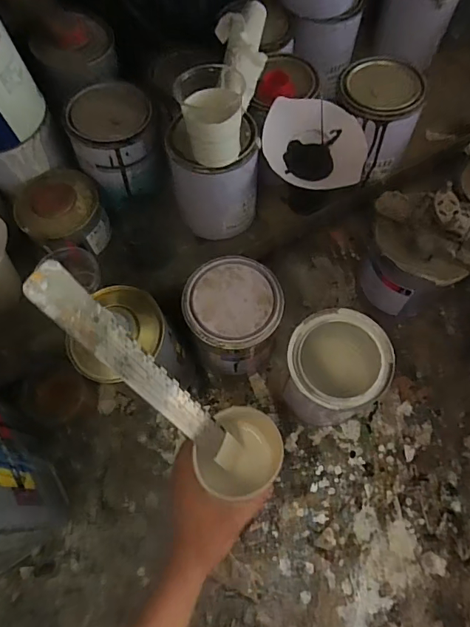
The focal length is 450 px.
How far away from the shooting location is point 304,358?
55.2 cm

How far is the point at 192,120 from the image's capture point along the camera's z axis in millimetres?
455

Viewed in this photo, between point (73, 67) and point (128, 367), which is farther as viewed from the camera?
point (73, 67)

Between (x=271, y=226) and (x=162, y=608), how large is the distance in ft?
1.416

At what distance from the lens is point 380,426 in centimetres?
55.7

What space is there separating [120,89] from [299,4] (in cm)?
26.4

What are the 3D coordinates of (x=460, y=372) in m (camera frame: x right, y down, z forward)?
(0.292, 0.076, 0.581)

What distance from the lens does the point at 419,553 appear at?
50.6 centimetres

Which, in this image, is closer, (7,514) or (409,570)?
(7,514)

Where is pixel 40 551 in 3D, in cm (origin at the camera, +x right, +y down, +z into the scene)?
(-22.2, 27.2, 51.2)

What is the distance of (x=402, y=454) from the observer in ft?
1.793

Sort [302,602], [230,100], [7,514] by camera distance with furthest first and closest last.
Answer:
1. [302,602]
2. [230,100]
3. [7,514]

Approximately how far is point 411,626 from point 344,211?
1.684 ft

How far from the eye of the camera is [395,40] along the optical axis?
2.204 ft

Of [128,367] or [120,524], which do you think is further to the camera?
[120,524]

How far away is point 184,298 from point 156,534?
0.910 feet

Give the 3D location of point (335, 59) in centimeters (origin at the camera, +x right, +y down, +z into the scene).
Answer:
(14.3, -35.9, 63.6)

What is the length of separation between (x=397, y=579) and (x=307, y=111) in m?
0.544

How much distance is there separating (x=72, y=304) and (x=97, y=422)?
10.82 inches

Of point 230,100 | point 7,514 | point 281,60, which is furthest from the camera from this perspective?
point 281,60

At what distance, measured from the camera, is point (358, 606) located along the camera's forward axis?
0.486m

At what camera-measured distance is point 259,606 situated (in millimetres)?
487

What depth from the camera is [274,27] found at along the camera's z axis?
23.46 inches
